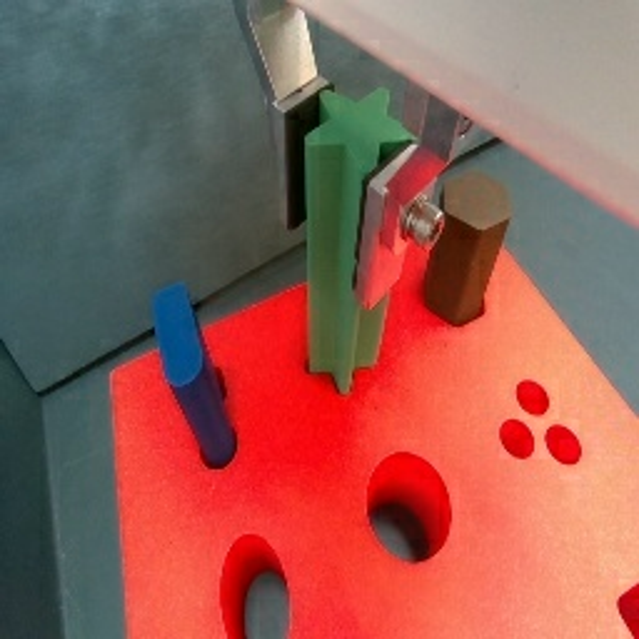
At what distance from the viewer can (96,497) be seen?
22.7 centimetres

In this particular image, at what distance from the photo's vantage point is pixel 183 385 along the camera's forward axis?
143mm

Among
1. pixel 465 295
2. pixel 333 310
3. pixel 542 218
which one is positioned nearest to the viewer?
pixel 333 310

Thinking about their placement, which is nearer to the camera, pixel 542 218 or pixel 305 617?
pixel 305 617

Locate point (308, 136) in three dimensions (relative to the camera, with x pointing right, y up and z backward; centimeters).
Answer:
(-0.1, 4.5, -12.5)

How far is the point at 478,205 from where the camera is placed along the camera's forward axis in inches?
6.98

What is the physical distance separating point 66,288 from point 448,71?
265 mm

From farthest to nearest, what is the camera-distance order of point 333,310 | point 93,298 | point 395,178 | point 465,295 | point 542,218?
1. point 542,218
2. point 93,298
3. point 465,295
4. point 333,310
5. point 395,178

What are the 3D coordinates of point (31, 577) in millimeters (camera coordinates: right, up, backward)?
(-140, -95, -193)

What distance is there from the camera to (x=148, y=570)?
0.16 m

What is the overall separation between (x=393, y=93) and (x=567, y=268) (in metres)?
0.17

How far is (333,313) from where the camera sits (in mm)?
171

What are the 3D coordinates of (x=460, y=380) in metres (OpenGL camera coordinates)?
(0.074, -0.022, -0.194)

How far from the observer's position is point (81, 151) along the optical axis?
0.25 meters

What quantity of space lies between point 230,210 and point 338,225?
16.4 cm

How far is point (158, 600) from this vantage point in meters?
0.16

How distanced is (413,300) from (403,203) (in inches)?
4.63

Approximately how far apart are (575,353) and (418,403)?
0.281ft

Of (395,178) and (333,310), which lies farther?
(333,310)

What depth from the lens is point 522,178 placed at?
0.34m

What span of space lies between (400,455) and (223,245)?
0.17 meters

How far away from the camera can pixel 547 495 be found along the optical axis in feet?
0.55

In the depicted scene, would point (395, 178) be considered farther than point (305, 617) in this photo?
No
